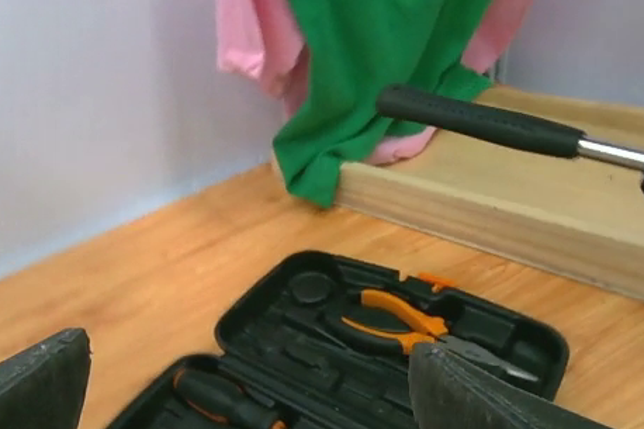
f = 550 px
Prompt: From the camera's perspective, should a hand pushing the hammer at <491, 124> sideways toward the gripper start on its right or left side?
Response: right

Prompt: Pulled directly away from the camera, would the thin screwdriver at <207, 391> lead the way ahead of the hammer at <491, 124>?
Response: yes

Prompt: Shifting the hammer at <491, 124> which way, right or left in the camera view, would widen the horizontal gap between it and the thin screwdriver at <207, 391>?
Response: right

Prompt: If someone denied that the hammer at <491, 124> is farther from the camera than the thin screwdriver at <207, 391>, would they be right or wrong?
Response: right

